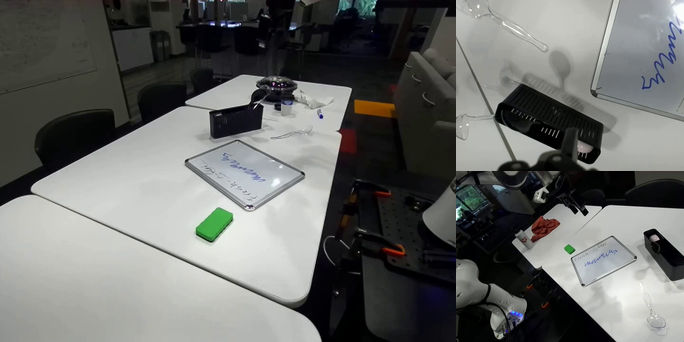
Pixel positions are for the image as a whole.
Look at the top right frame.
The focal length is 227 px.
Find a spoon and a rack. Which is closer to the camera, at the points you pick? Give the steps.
Spoon: pixel (519, 121), depth ≈ 48.0 cm
Rack: pixel (550, 109), depth ≈ 57.0 cm
Depths: 48.0 < 57.0
Answer: spoon
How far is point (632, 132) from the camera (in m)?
0.638
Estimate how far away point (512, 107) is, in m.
0.509
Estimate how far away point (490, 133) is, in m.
0.721
